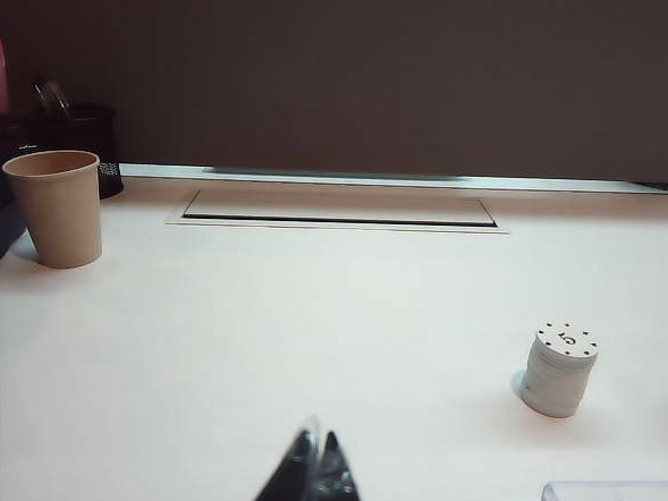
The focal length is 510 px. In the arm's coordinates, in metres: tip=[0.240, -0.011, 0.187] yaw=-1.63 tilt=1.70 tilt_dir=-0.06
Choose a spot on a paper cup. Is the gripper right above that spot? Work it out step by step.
Paper cup: at (58, 207)
Where the gripper would land: below the picture
Error right in the picture ≈ -0.259 m
Error up in the picture ≈ 0.354 m
Picture right, in the arm's axes = (cos(yaw), sin(yaw)) = (cos(-1.63), sin(-1.63)) = (-0.059, -0.998)
Picture up, in the arm's axes = (-sin(yaw), cos(yaw)) = (0.998, -0.059)
Move = error right × picture right + error up × picture up = -0.259 × (-0.059, -0.998) + 0.354 × (0.998, -0.059) = (0.369, 0.238) m
Goal = tip + move = (0.240, -0.011) + (0.369, 0.238) = (0.609, 0.227) m
Length of the move = √(0.369² + 0.238²) = 0.439 m
Lined up (within 0.02 m)? 0.439 ≥ 0.02, so no
